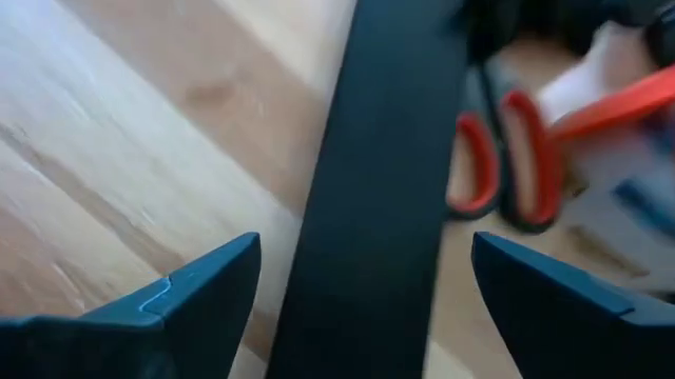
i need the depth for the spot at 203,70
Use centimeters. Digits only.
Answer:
12.9
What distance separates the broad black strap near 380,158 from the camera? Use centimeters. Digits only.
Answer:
13.3
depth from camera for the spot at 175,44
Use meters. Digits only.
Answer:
0.128
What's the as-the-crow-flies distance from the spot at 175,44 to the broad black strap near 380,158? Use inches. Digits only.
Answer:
3.5
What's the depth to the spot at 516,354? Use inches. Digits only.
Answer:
3.3
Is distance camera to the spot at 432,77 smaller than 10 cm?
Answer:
No
